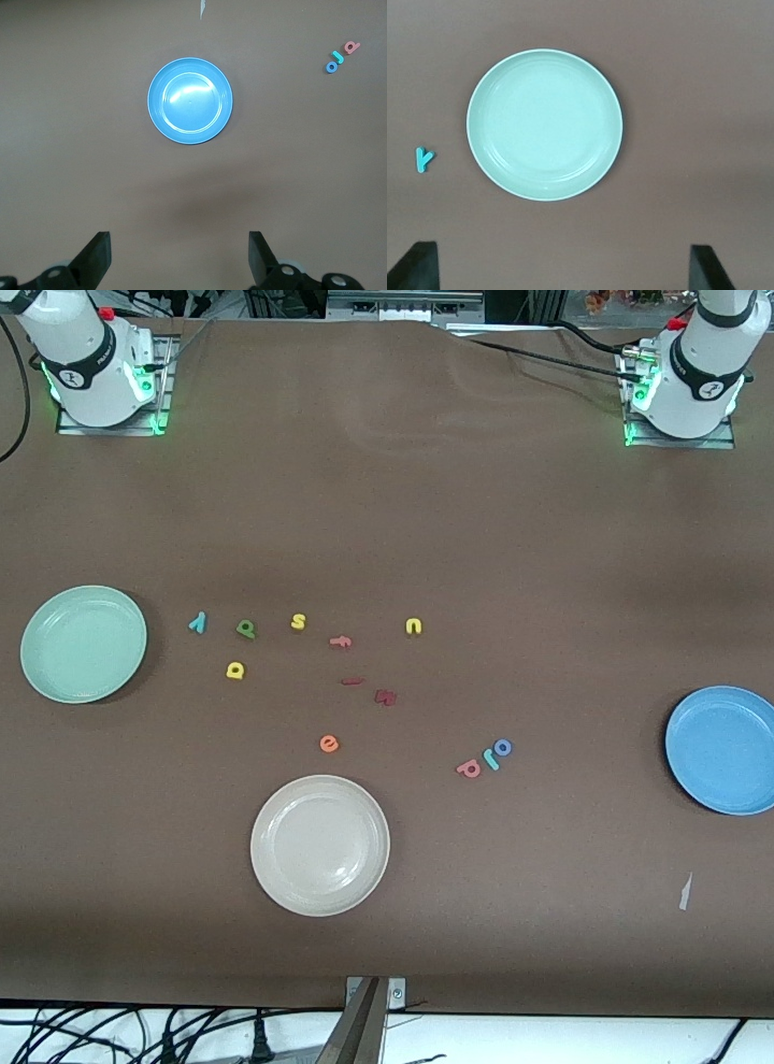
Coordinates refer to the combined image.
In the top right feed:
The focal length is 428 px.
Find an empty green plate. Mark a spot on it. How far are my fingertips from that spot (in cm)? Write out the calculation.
Where the fingertips would meet: at (567, 254), depth ≈ 16.4 cm
Empty green plate: at (545, 125), depth ≈ 56.5 cm
Forward = object depth - fingertip depth = 56.5 - 16.4 = 40.1 cm
Right of the fingertips ≈ -5.6 cm
Down from the fingertips ≈ -2.5 cm
Total distance = sqrt(forward^2 + right^2 + down^2) = sqrt(40.1^2 + (-5.6)^2 + (-2.5)^2) = 40.6 cm
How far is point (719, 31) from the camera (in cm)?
54.7
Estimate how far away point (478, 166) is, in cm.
58.1
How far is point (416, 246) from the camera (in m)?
0.145
